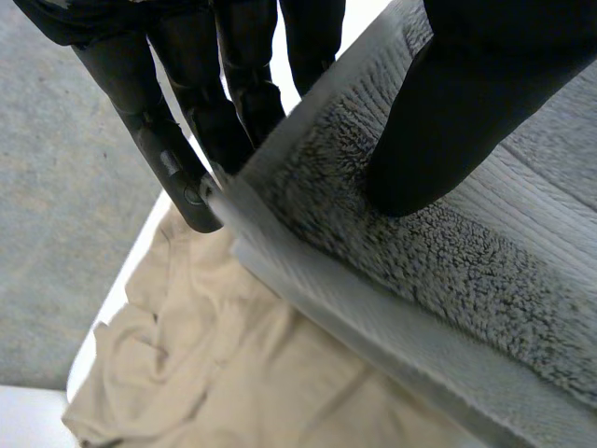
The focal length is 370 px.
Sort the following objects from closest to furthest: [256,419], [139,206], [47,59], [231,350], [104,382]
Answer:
1. [256,419]
2. [231,350]
3. [104,382]
4. [47,59]
5. [139,206]

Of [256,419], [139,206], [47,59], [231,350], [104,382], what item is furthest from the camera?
[139,206]

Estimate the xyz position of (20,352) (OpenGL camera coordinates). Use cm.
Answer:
(-40.7, -18.3, -53.1)

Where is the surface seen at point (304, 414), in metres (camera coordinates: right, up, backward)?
(0.003, -0.096, -0.186)

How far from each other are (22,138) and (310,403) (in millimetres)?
522

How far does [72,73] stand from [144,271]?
311mm

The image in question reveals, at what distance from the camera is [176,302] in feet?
1.174

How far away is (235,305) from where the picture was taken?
0.940 feet

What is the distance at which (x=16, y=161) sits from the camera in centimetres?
48.5

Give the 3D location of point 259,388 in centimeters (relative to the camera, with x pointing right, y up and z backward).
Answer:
(-2.4, -9.9, -22.3)

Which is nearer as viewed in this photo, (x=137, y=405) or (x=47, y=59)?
(x=137, y=405)

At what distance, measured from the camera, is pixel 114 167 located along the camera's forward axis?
561 millimetres

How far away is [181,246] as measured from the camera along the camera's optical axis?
1.329 ft

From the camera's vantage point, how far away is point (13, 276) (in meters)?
0.508

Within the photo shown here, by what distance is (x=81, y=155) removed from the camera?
531 mm

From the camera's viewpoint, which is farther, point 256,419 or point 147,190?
point 147,190

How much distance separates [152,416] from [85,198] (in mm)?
377

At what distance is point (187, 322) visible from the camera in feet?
1.138

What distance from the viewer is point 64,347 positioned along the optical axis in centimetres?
56.6

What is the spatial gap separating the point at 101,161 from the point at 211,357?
40.7cm

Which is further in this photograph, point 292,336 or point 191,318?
point 191,318

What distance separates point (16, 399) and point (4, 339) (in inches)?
3.38

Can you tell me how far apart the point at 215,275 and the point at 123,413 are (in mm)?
139
